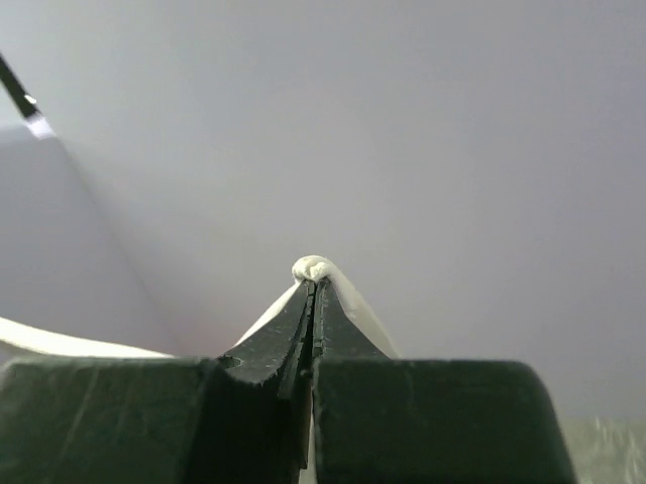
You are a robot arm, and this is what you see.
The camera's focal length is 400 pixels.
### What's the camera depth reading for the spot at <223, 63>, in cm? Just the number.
66.3

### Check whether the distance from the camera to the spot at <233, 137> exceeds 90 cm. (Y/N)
N

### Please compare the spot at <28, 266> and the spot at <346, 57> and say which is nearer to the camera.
spot at <346, 57>

